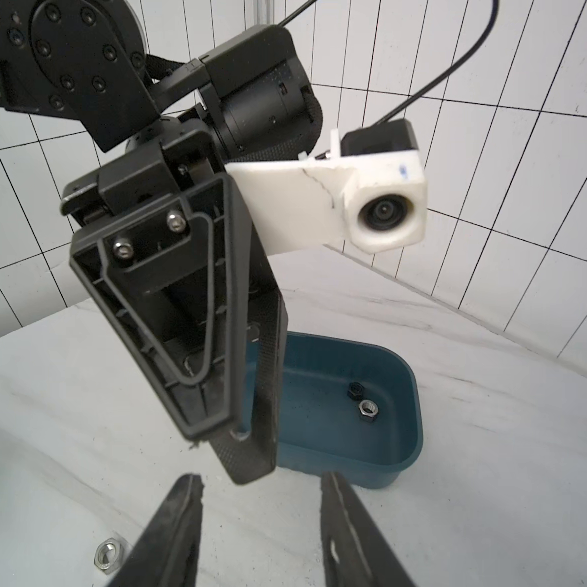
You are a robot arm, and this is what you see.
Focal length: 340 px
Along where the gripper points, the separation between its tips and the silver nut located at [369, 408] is 0.283 meters.
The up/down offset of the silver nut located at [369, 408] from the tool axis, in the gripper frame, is 0.237 meters down.
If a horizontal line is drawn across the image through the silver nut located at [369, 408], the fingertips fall below it.
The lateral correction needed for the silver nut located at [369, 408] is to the right.
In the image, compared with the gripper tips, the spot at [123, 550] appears lower.
